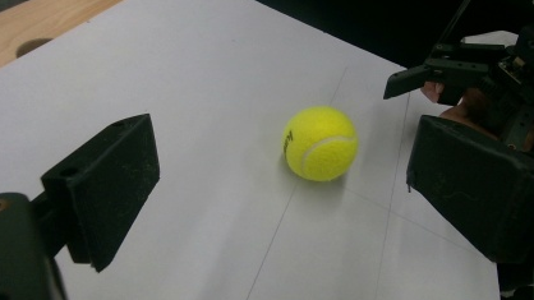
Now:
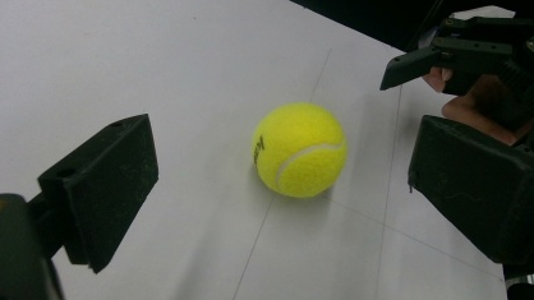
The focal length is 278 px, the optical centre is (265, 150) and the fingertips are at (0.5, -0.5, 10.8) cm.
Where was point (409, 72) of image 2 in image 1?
[406, 85]
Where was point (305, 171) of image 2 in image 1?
[325, 157]
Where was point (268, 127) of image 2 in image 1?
[296, 123]
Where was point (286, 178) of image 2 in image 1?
[309, 161]
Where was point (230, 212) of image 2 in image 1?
[263, 191]
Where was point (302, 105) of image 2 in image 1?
[322, 107]
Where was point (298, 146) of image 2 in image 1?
[319, 137]
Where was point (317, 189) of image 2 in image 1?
[334, 173]
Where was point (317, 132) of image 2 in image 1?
[334, 127]
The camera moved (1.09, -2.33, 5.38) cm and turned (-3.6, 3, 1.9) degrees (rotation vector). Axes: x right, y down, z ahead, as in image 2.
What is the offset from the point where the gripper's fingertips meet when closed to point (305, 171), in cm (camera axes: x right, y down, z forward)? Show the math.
In image 1: (325, 157)
Lens distortion: small
With the camera's turn undone = (325, 157) rotated by (3.6, -3, -1.9) degrees = (310, 138)
Shift in y = 138 − 171 = -33 px
Pixels from centre = 138 − 150 = -12 px
Depth = (focal length × move down − pixels from centre × move ahead) / shift = (278 × (-2.33) − (-12) × 5.38) / (-33) = (-647.74 − (-64.56)) / (-33) = -583.18 / (-33) = 17.7 cm
Right of the camera = (x − centre x) × depth / focal length = (305 − 265) × 17.7 / 278 = 2.5 cm
Down from the camera = (y − centre y) × depth / focal length = (171 − 150) × 17.7 / 278 = 1.3 cm
Offset = (right, down, depth) − fingertips = (2.5, 1.3, 17.7) − (0.5, -0.5, 10.8) = (2.0, 1.8, 6.9) cm
Between the fingers? no
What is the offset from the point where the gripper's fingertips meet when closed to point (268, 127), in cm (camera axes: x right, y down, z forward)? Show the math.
In image 1: (296, 123)
Lens distortion: small
With the camera's turn undone = (296, 123) rotated by (3.6, -3, -1.9) degrees = (280, 105)
Shift in y = 105 − 127 = -22 px
Pixels from centre = 105 − 150 = -45 px
Depth = (focal length × move down − pixels from centre × move ahead) / shift = (278 × (-2.33) − (-45) × 5.38) / (-22) = (-647.74 − (-242.1)) / (-22) = -405.64 / (-22) = 18.4 cm
Right of the camera = (x − centre x) × depth / focal length = (268 − 265) × 18.4 / 278 = 0.2 cm
Down from the camera = (y − centre y) × depth / focal length = (127 − 150) × 18.4 / 278 = -1.5 cm
Offset = (right, down, depth) − fingertips = (0.2, -1.5, 18.4) − (0.5, -0.5, 10.8) = (-0.3, -1.0, 7.6) cm
Between the fingers? no
